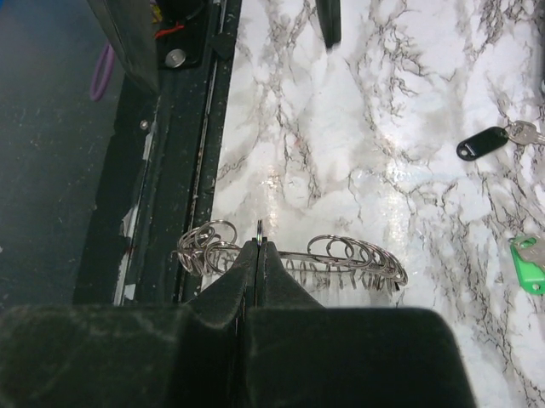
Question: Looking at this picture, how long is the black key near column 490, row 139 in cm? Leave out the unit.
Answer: 5.0

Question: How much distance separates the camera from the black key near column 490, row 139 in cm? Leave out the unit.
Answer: 31.8

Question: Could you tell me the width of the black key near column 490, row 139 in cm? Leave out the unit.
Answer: 2.2

